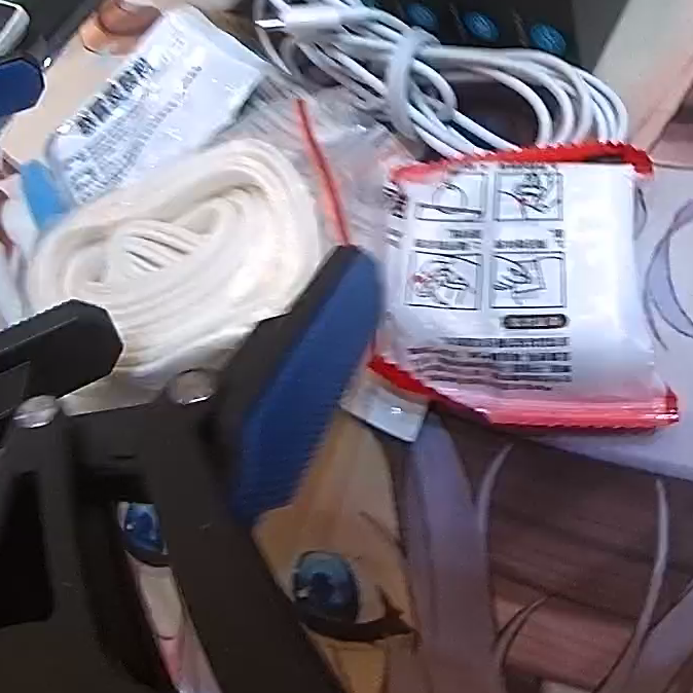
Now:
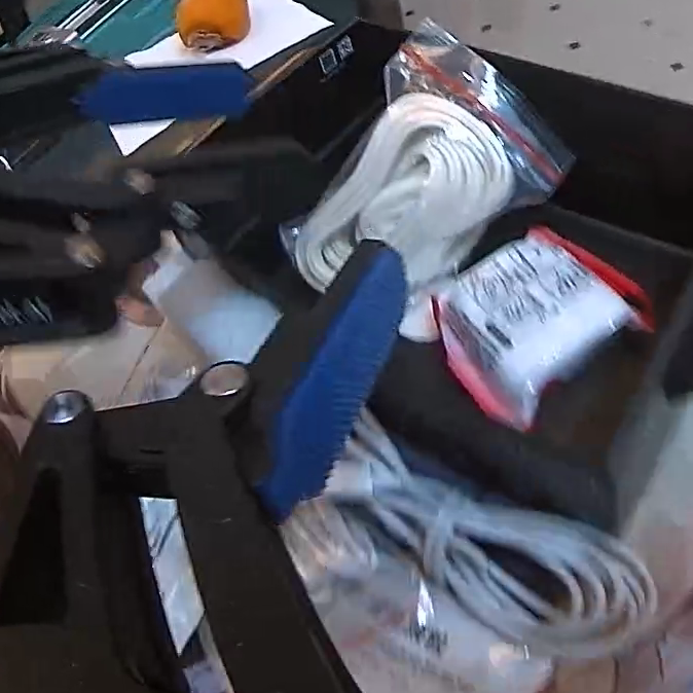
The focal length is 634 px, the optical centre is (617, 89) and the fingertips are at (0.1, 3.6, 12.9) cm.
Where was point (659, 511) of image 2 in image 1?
[623, 57]
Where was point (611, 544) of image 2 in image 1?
[575, 71]
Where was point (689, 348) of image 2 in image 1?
out of view
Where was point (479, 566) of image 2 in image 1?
[442, 94]
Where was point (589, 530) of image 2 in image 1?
[552, 59]
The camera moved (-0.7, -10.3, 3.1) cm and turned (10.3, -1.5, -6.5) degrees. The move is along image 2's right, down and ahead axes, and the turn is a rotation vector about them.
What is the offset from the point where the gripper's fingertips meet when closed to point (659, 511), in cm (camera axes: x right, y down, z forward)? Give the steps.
Match in image 1: (623, 57)
Lens distortion: too large to triangulate
Depth ~ 16.1 cm
Right of the camera ~ 1.3 cm
Down from the camera ~ 12.8 cm
Offset = (right, down, depth) - fingertips = (1.3, 12.8, 16.1) - (0.1, 3.6, 12.9) = (1.2, 9.2, 3.2) cm
Between the fingers? no
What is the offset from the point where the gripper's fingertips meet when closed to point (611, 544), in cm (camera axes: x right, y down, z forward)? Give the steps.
Match in image 1: (575, 71)
Lens distortion: too large to triangulate
Depth ~ 14.3 cm
Right of the camera ~ -0.2 cm
Down from the camera ~ 12.7 cm
Offset = (right, down, depth) - fingertips = (-0.2, 12.7, 14.3) - (0.1, 3.6, 12.9) = (-0.3, 9.1, 1.4) cm
Between the fingers? no
